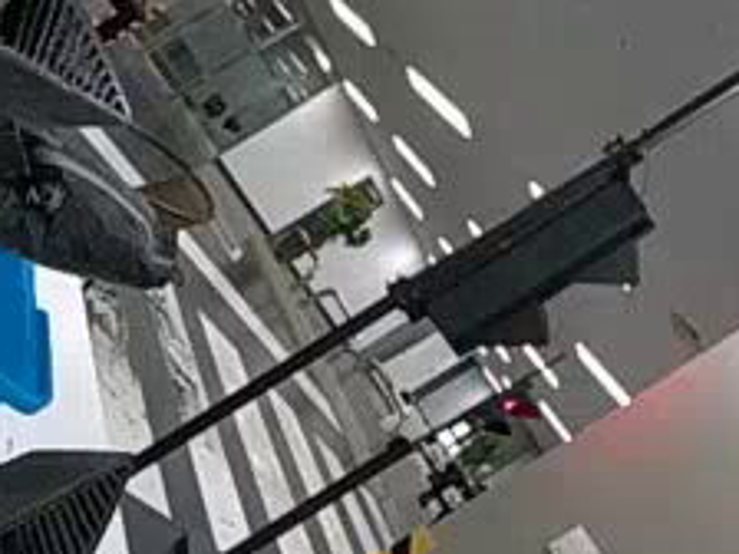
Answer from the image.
In this photo, of the point at <354, 268> and the point at <730, 529>, the one closer to the camera is the point at <730, 529>.
Relative to the camera, the point at <486, 113> sits at a depth of 6.16 m.
Between the point at <397, 417> and the point at <282, 403>, the greater distance from the camera belongs to the point at <397, 417>.
The point at <427, 179> is at a depth of 8.16 m.
Taking depth into account, the point at <282, 403> and the point at <730, 529> are 4.05 m apart.
The point at <222, 509> lies at roughly 3.18 m from the camera.
